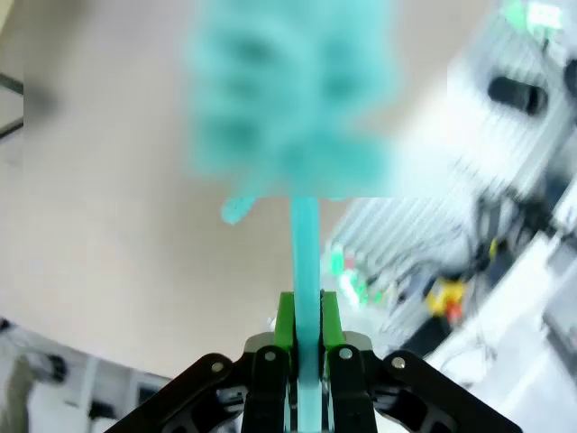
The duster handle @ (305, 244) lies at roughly 11 cm from the camera.
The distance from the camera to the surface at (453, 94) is 51 cm.
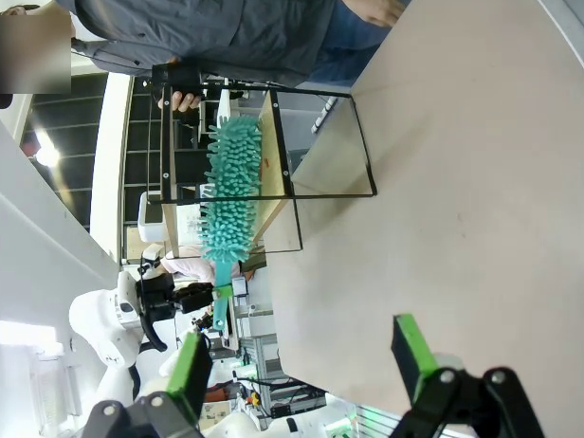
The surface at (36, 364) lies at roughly 205 cm from the camera.
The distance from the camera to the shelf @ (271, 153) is 56 cm.
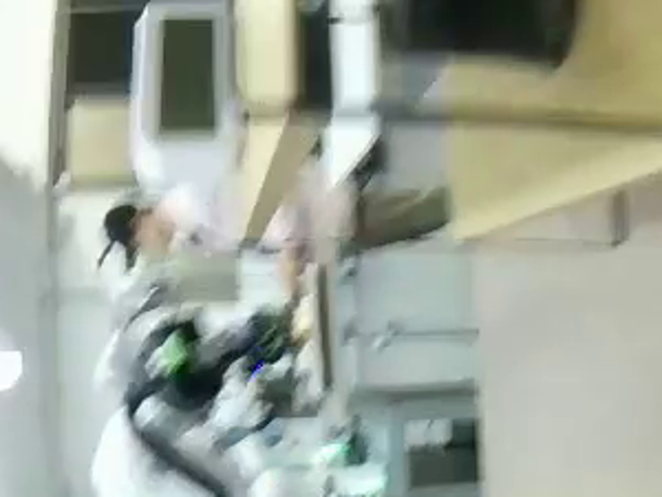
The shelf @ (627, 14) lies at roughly 37 cm from the camera.
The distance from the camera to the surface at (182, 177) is 54 cm.
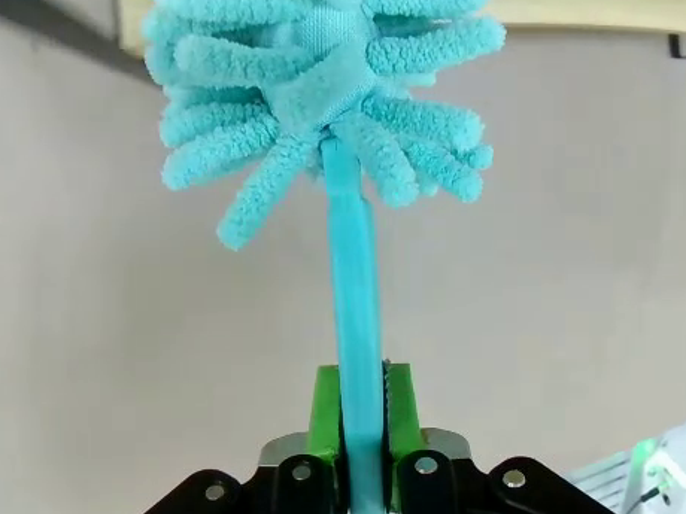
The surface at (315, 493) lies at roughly 10 cm from the camera.
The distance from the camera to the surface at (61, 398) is 36 cm.
